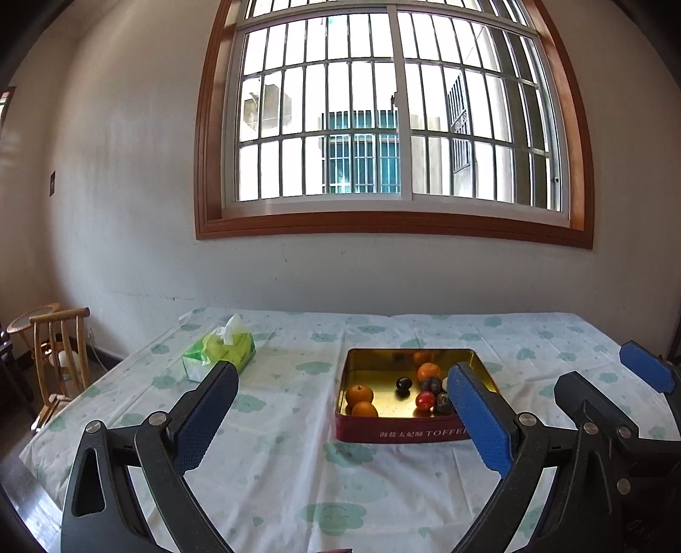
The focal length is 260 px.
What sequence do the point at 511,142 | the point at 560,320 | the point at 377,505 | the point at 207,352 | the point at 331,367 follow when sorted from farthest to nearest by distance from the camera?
the point at 511,142
the point at 560,320
the point at 331,367
the point at 207,352
the point at 377,505

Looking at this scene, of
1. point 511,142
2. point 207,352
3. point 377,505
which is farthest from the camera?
point 511,142

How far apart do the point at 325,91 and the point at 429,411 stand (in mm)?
1153

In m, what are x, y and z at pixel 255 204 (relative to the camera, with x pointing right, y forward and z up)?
(-0.335, 0.936, 0.323)

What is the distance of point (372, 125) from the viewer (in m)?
0.892

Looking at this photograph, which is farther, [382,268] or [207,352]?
[382,268]

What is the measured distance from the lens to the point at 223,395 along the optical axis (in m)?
0.092

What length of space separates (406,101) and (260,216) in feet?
2.167

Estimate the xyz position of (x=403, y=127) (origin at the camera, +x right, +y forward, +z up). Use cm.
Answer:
(21.4, 76.7, 55.6)

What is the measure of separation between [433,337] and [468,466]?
36.7 cm

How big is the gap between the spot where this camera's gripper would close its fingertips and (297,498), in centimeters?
22.1

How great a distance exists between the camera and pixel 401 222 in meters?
0.763

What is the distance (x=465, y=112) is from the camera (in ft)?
2.653

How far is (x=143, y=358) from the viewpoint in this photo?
0.459 meters

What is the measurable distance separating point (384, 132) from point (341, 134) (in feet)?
0.557

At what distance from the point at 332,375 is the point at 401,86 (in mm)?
949

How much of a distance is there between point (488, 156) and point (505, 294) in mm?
569

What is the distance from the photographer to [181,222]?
87.3 cm

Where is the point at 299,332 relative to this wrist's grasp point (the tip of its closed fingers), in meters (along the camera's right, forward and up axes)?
(-0.105, 0.499, -0.075)

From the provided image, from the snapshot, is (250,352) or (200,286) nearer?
(250,352)

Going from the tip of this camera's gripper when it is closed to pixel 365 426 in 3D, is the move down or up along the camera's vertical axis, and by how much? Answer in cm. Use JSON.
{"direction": "down", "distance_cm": 13.7}

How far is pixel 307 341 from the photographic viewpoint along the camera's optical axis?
0.588m

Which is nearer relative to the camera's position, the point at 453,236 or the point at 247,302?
the point at 453,236

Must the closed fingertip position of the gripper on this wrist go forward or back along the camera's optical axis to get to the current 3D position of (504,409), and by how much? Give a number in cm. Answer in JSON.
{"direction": "back", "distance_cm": 5.9}

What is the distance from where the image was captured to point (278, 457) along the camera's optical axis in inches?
10.88

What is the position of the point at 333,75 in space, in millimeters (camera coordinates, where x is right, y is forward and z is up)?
(-38, 837, 904)

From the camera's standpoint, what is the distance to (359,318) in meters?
0.704
